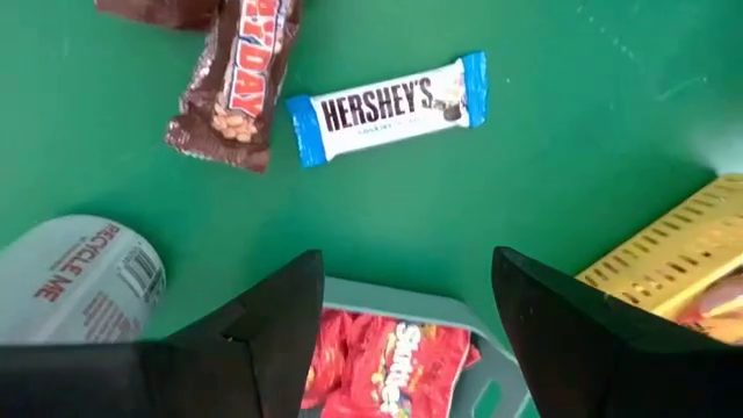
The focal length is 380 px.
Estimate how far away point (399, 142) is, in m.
0.190
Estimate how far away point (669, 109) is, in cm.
20.7
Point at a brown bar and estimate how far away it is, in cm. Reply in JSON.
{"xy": [236, 86], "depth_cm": 14.8}
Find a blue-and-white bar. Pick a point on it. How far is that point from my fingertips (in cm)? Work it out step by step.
Where the fingertips would meet: at (406, 272), depth ≈ 10.9 cm
Blue-and-white bar: at (387, 107), depth ≈ 17.4 cm
Ahead = object depth − fingertip depth = 17.4 − 10.9 = 6.5 cm
Right of the fingertips ≈ -0.3 cm
Down from the fingertips ≈ -6.5 cm
Straight-line distance = √(ahead² + right² + down²) = √(6.5² + (-0.3)² + (-6.5)²) = 9.2 cm
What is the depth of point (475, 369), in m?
0.230
